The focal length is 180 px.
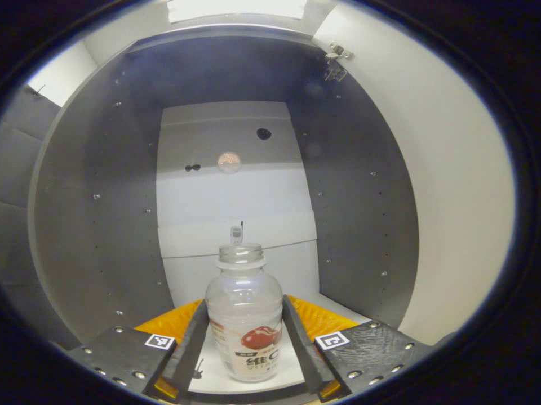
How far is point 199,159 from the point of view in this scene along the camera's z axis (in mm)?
384

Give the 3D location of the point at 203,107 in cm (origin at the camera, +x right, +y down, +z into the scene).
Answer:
(-17.6, -30.5, 41.3)

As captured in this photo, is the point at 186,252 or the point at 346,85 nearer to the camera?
the point at 346,85

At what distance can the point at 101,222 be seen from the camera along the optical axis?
0.458 ft

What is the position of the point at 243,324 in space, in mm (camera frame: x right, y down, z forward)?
(-15, 94, 95)

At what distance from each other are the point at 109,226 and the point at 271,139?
41.2 centimetres

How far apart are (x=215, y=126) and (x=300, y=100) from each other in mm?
230

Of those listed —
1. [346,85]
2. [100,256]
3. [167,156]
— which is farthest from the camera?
[167,156]

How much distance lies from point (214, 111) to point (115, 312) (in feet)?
1.748

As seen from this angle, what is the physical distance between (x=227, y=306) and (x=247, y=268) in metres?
0.034

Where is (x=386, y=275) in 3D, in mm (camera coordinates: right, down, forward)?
(171, 115, 199)

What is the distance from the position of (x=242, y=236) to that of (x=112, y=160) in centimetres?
29.6

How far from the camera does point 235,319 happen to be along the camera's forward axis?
96 mm

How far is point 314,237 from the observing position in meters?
0.417

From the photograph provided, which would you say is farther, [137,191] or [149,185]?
[149,185]

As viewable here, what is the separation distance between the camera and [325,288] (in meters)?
0.373

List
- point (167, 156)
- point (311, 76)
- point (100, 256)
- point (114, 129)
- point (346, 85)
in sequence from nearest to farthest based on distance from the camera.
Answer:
point (100, 256) → point (114, 129) → point (346, 85) → point (311, 76) → point (167, 156)

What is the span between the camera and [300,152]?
447 millimetres

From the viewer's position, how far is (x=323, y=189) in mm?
372

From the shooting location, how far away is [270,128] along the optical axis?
0.446 metres

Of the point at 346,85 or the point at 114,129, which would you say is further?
the point at 346,85

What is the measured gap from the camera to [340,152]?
29.5 cm

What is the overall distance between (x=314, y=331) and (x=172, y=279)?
13.86 inches
